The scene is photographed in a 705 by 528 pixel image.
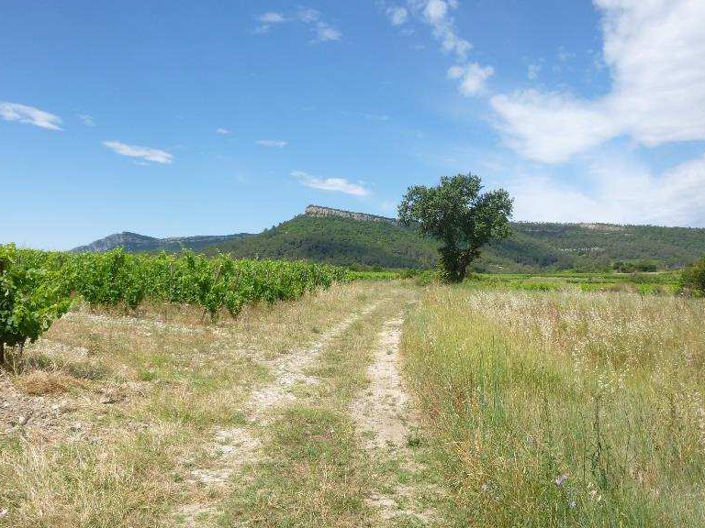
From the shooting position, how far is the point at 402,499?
4.14 metres

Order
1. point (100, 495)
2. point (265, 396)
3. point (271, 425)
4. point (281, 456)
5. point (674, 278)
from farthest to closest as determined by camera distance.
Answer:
point (674, 278) > point (265, 396) > point (271, 425) > point (281, 456) > point (100, 495)

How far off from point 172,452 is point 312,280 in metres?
28.9

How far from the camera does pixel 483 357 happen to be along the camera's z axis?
6.58 meters

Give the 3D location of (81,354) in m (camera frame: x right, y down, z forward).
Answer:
(-5.06, 1.69, 8.27)

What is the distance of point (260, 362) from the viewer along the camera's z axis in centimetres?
986

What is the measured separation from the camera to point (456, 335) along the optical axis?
8959mm

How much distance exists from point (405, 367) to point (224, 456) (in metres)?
4.94

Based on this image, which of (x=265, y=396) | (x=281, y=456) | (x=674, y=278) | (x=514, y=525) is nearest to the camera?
(x=514, y=525)

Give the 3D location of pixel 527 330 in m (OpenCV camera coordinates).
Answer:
(3.81, 1.45, 9.13)

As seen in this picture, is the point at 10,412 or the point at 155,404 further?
the point at 155,404

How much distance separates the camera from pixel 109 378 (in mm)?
7362

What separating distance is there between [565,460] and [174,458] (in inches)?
158

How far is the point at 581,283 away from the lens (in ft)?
131

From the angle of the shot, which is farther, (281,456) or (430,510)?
(281,456)

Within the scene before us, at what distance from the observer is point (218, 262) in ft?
54.9

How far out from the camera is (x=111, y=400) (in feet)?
21.0

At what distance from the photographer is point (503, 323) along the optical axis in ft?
34.2

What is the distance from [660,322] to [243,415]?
8969mm

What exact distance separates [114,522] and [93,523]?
147mm

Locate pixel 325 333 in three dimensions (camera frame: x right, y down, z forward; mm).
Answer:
(-896, 2375, 14690)

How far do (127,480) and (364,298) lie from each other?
2487cm
